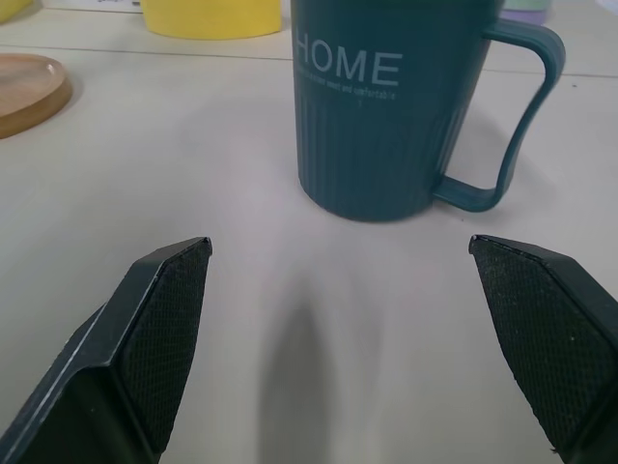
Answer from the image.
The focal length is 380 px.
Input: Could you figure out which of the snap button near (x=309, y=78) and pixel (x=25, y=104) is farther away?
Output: No snap button in view
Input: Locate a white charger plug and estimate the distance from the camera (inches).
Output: Can't see any white charger plug
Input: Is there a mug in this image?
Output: Yes
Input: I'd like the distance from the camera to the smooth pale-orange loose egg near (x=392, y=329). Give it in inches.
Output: Not found
